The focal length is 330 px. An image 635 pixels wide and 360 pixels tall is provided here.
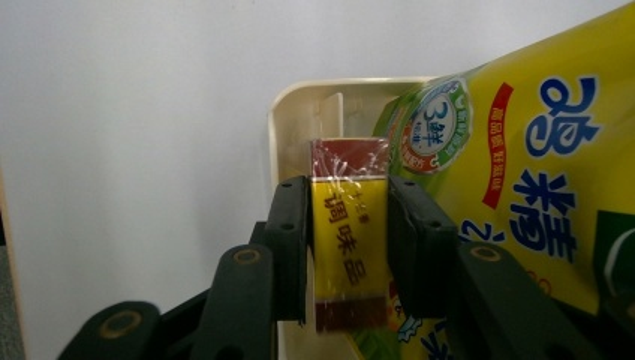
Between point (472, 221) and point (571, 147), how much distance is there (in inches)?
1.57

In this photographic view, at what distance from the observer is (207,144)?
21.6cm

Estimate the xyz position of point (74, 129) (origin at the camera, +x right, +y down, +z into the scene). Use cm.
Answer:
(-15.0, -3.1, 20.0)

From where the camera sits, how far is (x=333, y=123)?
0.183 meters

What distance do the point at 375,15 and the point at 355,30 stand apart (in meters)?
0.018

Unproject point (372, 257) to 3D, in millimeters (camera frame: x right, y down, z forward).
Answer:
(16, 22, 93)

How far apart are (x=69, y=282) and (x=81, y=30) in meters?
0.158

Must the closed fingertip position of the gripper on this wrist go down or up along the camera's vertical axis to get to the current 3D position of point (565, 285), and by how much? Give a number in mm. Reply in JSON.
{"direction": "down", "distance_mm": 20}

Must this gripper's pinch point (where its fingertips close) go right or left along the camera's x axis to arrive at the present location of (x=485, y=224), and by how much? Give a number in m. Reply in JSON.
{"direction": "right", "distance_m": 0.047}

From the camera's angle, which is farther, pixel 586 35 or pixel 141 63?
pixel 141 63

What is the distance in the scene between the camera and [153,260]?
21.6 cm

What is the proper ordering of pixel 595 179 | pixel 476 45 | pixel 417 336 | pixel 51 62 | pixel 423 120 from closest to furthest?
pixel 595 179 < pixel 417 336 < pixel 423 120 < pixel 51 62 < pixel 476 45

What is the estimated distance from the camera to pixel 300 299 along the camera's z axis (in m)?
0.074

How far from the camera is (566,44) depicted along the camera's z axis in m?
0.089

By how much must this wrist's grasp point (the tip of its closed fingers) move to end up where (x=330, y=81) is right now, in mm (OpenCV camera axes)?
(-2, -59, 62)

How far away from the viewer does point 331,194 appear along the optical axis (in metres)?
0.093

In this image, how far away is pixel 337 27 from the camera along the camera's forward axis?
0.227 m

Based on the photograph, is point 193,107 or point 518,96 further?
point 193,107

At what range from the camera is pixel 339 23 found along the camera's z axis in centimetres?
22.6

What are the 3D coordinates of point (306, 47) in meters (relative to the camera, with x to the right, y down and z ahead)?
(-0.007, -0.091, 0.223)

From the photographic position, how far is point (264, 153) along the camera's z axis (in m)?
0.224

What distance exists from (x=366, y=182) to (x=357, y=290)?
1.22 inches

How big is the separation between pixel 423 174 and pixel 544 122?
0.051 metres

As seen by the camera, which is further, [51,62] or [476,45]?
[476,45]

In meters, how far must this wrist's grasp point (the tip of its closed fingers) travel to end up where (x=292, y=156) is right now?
0.114

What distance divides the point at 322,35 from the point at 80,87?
158 millimetres

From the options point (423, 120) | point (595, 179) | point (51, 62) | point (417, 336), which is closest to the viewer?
point (595, 179)
